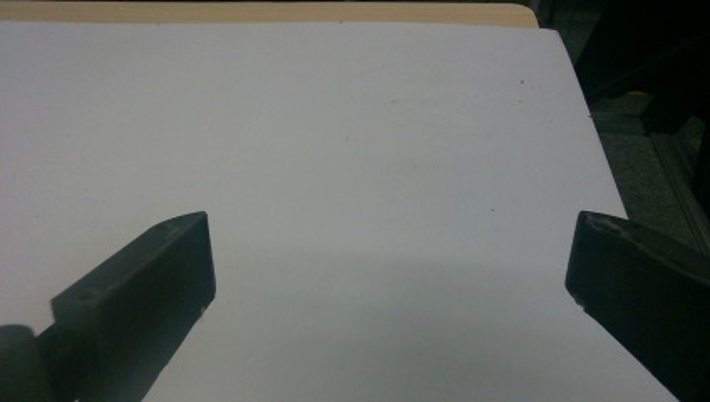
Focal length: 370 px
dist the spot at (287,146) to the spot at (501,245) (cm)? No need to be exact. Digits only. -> 16
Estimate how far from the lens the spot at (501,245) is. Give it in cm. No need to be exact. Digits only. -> 20
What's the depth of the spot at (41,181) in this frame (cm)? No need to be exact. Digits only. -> 26
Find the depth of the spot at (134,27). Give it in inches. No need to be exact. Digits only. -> 16
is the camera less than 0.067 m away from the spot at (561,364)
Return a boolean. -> False
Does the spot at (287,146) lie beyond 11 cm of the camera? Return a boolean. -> True
